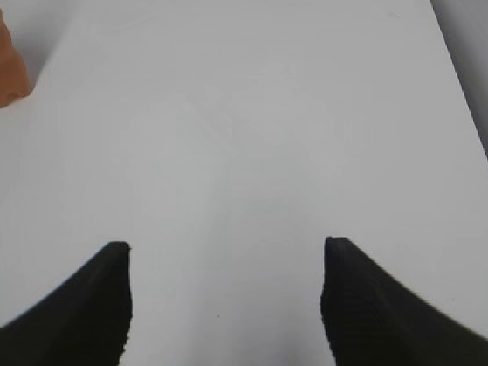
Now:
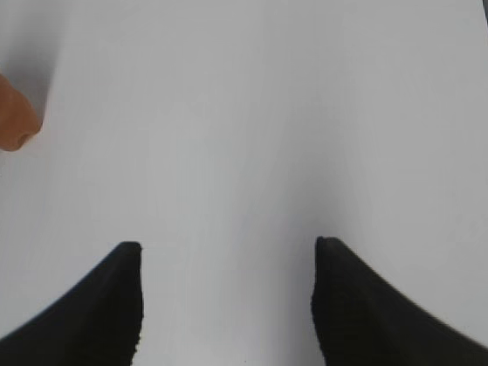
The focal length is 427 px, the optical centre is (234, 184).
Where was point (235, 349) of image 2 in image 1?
[211, 302]
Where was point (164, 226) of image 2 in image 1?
[144, 182]
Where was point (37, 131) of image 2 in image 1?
[27, 95]
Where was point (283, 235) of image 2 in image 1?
[267, 198]
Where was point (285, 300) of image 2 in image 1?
[268, 257]
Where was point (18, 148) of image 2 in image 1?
[4, 106]
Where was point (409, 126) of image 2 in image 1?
[388, 120]
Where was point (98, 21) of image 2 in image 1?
[101, 22]
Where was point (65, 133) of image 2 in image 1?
[53, 99]
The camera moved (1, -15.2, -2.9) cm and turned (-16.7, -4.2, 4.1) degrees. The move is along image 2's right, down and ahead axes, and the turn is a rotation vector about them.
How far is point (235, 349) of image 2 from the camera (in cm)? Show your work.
Match in image 1: (211, 302)
Lens distortion: small
With the camera's turn undone = (211, 302) rotated by (16.7, 4.2, -4.1) degrees = (247, 175)
Parallax in y = 175 - 349 = -174 px
Pixels from centre = 175 - 184 = -9 px
Depth = (focal length · move down - pixels from centre · move ahead) / parallax = (427 · (-15.2) - (-9) · (-2.9)) / (-174) = (-6490.4 - 26.1) / (-174) = -6516.5 / (-174) = 37.5 cm
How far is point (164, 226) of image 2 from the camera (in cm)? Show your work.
Match in image 1: (144, 182)
Lens distortion: small
With the camera's turn undone = (144, 182) rotated by (16.7, 4.2, -4.1) degrees = (169, 60)
Parallax in y = 60 - 226 = -166 px
Pixels from centre = 60 - 184 = -124 px
Depth = (focal length · move down - pixels from centre · move ahead) / parallax = (427 · (-15.2) - (-124) · (-2.9)) / (-166) = (-6490.4 - 359.6) / (-166) = -6850 / (-166) = 41.3 cm
